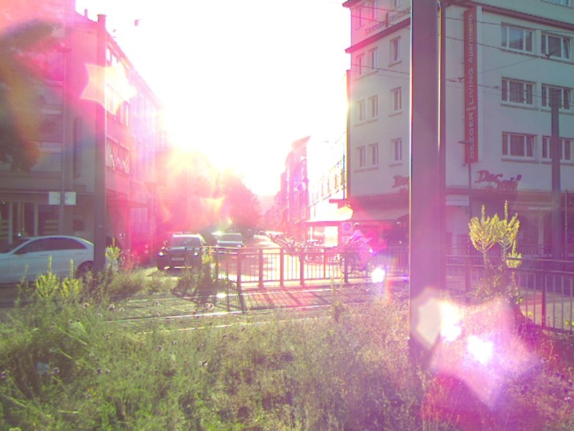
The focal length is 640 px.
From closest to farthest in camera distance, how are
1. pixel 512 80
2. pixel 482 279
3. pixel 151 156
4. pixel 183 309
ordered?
pixel 482 279, pixel 183 309, pixel 512 80, pixel 151 156

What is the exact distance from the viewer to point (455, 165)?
1270 inches

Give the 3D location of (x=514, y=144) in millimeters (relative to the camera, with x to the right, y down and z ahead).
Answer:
(12527, -3781, 34501)

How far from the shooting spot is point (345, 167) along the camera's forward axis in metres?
41.9

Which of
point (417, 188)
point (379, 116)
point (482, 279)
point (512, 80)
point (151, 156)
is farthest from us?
point (151, 156)

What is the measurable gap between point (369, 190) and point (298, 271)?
19.4 metres

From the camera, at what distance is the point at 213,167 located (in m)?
77.3

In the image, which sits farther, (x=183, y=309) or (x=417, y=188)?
(x=183, y=309)

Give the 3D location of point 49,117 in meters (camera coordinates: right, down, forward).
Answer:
(-9.55, -3.84, 26.96)

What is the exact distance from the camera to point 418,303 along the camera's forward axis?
18.3 ft

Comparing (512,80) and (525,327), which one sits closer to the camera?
(525,327)

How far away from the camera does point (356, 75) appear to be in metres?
40.5

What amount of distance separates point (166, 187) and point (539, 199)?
41758 millimetres

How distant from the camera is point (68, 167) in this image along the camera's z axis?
31507 mm

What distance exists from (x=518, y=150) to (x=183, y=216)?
168ft

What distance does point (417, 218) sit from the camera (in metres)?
5.61

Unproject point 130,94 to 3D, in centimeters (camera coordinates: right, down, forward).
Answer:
(-1120, -844, 4762)

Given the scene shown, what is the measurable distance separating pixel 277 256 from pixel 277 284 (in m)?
1.45

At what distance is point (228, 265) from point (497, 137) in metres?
21.5

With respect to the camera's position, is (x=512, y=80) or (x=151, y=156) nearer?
(x=512, y=80)

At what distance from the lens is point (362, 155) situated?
130 ft

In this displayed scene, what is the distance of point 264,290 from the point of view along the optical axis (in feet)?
46.0

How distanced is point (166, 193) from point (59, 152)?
3371 cm
